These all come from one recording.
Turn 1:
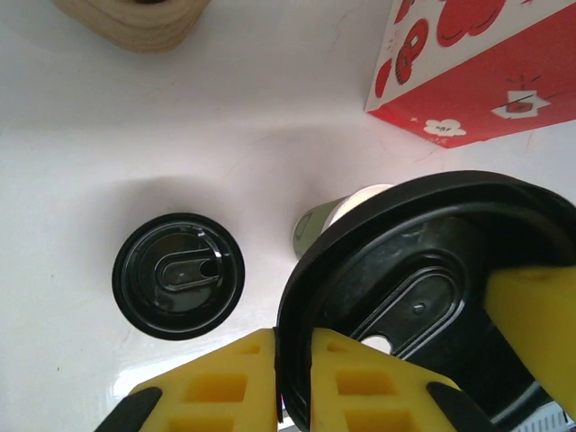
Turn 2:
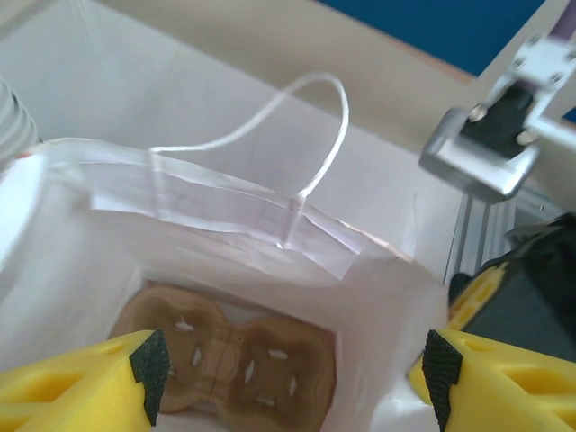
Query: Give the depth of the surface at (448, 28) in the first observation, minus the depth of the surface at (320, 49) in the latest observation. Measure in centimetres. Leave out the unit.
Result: -27.7
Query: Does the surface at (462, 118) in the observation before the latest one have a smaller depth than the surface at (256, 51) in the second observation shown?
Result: yes
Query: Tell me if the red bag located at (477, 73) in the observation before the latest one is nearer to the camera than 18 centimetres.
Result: no
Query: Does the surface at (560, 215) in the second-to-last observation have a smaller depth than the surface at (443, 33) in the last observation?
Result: yes
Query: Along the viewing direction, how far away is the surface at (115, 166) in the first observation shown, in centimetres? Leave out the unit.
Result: 28.7
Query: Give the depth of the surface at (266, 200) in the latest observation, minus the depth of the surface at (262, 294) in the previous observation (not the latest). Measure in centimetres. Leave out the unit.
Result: -13.5
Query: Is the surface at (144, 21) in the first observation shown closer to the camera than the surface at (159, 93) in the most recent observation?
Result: yes
